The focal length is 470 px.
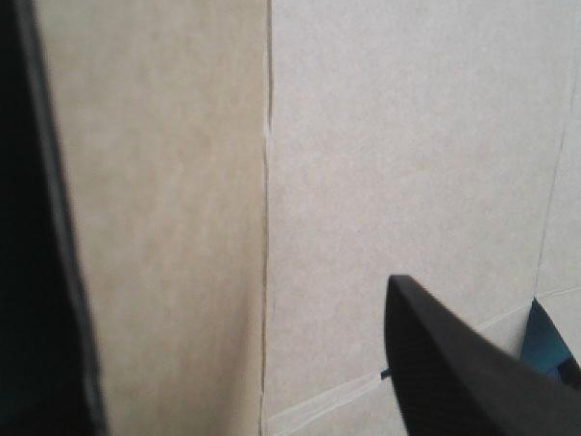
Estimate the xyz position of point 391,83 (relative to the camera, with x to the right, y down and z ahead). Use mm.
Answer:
(39, -52, 179)

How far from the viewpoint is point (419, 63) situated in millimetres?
186

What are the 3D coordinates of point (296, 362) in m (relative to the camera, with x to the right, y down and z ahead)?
(0.002, 0.057, 0.191)

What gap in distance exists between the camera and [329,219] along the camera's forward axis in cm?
18.1

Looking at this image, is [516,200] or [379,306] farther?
[516,200]

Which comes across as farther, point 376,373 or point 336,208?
point 376,373

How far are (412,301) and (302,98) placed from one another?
83 millimetres

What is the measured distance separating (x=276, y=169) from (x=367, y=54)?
55 mm

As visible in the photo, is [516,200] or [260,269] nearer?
[260,269]

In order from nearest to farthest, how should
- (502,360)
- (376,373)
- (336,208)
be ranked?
(502,360)
(336,208)
(376,373)

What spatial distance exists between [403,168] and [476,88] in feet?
0.176

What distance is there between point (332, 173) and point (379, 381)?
11.2cm

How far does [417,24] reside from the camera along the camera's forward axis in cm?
17.9

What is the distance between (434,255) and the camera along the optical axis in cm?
22.9

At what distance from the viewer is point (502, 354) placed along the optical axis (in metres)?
0.082

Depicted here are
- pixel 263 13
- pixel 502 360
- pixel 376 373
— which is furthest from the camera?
pixel 376 373

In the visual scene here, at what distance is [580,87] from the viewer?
264mm

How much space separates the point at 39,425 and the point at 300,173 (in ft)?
0.377

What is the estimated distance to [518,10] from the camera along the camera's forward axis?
0.701 ft

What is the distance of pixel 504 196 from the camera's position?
0.825ft

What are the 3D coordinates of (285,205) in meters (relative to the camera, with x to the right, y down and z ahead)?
(-0.002, -0.004, 0.166)

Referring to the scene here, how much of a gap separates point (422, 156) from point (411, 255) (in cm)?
4.6

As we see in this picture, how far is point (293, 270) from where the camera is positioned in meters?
0.177
